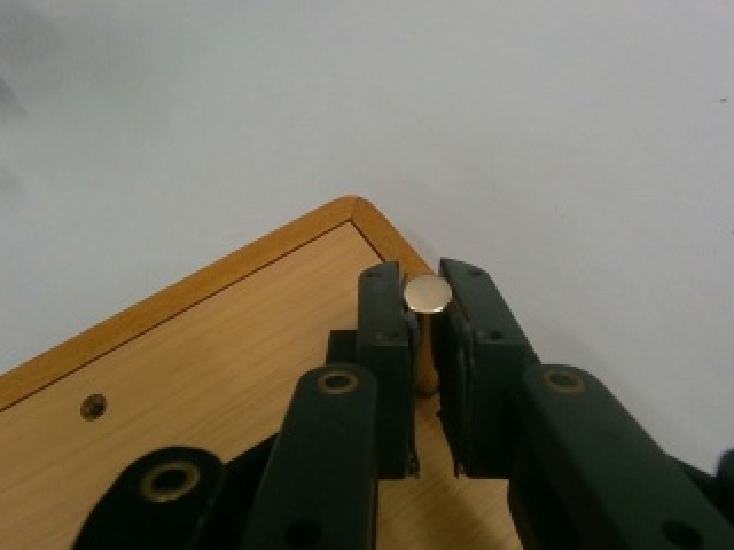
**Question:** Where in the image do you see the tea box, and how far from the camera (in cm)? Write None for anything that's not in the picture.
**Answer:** None

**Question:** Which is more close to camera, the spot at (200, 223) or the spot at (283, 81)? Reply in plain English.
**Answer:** It's the spot at (200, 223).

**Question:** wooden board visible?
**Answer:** yep

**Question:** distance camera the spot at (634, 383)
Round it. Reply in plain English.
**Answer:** About 13 cm from the camera.

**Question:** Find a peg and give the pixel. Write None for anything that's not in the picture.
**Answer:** (425, 301)

